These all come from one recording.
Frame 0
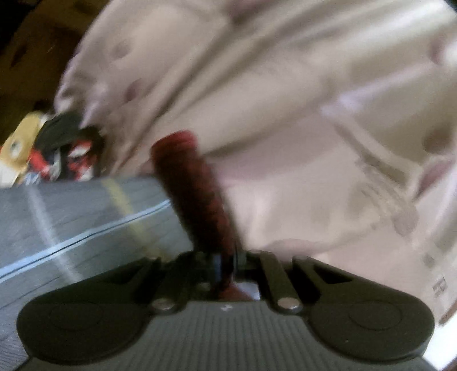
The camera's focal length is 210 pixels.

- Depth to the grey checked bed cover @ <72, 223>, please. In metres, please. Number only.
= 0.149
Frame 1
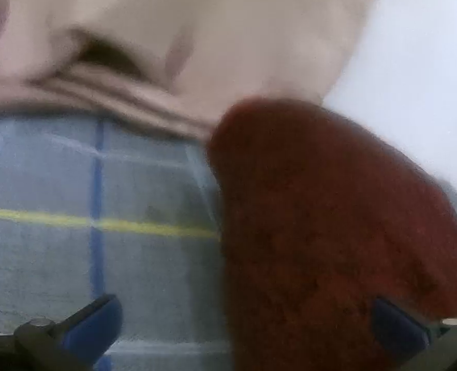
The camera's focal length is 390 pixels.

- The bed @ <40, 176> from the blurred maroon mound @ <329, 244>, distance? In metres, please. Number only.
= 0.235
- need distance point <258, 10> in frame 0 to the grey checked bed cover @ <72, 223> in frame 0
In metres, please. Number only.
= 0.479
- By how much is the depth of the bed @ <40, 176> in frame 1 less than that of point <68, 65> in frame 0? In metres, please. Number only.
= 0.137
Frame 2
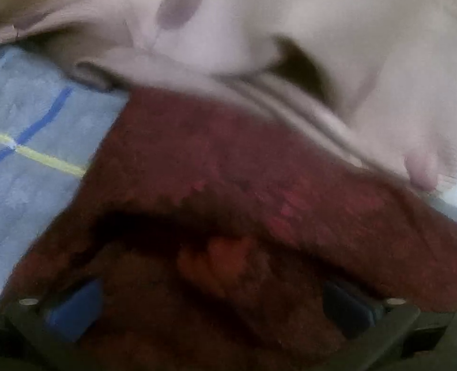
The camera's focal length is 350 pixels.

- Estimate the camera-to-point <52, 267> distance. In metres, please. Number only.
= 0.135
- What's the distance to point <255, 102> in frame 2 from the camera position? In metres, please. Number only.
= 0.375
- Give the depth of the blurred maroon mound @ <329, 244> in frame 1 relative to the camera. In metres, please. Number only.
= 0.201
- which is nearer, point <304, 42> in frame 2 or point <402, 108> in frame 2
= point <304, 42> in frame 2
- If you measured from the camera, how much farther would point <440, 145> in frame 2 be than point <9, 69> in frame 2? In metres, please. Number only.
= 0.139
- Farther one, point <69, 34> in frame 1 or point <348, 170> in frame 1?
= point <69, 34> in frame 1
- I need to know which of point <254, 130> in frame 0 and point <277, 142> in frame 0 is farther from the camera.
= point <277, 142> in frame 0
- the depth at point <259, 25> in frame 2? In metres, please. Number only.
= 0.314
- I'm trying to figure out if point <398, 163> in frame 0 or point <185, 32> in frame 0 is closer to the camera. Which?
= point <398, 163> in frame 0
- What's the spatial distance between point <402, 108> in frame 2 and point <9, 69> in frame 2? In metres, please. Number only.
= 0.444
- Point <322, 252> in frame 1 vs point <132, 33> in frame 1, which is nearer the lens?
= point <322, 252> in frame 1
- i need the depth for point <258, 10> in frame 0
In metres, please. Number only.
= 0.322
